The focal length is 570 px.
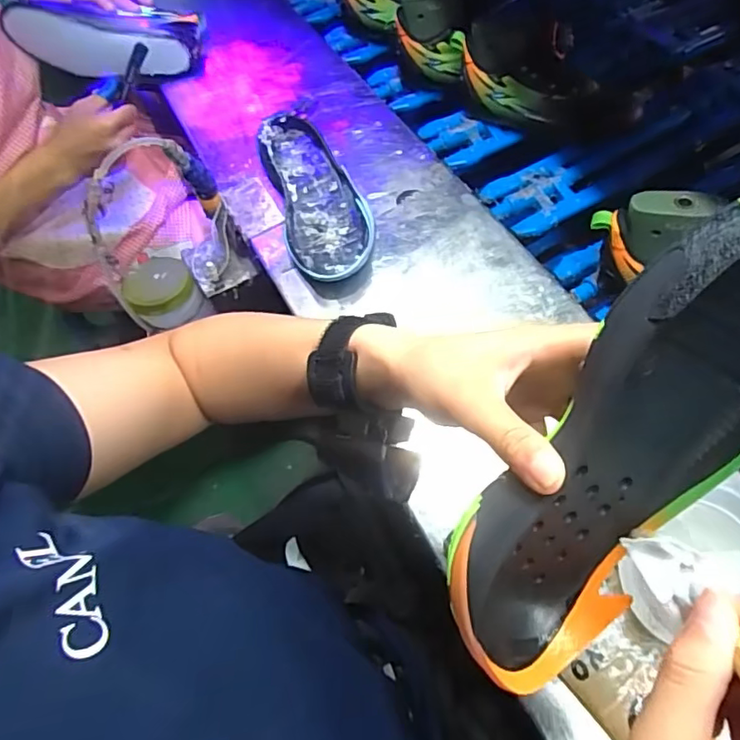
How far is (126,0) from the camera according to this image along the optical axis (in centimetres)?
73.6

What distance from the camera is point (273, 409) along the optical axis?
0.369 meters

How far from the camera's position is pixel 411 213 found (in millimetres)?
616

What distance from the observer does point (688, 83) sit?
2.300 feet

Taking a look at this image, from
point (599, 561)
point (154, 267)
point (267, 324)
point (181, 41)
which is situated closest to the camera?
point (599, 561)

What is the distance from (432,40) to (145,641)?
73.6cm

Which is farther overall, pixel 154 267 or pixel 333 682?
pixel 154 267

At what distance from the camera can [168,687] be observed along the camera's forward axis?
0.224 m

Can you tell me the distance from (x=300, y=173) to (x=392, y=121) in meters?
0.150

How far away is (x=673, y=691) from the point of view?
18.5 cm

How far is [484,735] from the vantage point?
48.9 centimetres

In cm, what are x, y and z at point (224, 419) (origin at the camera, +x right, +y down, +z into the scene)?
(-9.8, 3.2, 40.3)

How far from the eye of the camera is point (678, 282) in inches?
6.81

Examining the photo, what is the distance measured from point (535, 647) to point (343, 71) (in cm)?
74.1

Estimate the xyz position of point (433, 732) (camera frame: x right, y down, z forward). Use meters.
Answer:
(0.047, 0.255, 0.429)

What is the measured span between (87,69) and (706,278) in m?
0.858

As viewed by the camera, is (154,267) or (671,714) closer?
(671,714)

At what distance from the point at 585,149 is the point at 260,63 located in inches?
18.45

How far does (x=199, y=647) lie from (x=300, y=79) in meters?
0.726

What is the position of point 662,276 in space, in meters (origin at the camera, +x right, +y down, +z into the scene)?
(0.098, -0.031, 0.179)

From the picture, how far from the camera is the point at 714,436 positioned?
0.780 feet

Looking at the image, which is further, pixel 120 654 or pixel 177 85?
pixel 177 85

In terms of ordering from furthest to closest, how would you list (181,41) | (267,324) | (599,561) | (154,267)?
(181,41) → (154,267) → (267,324) → (599,561)
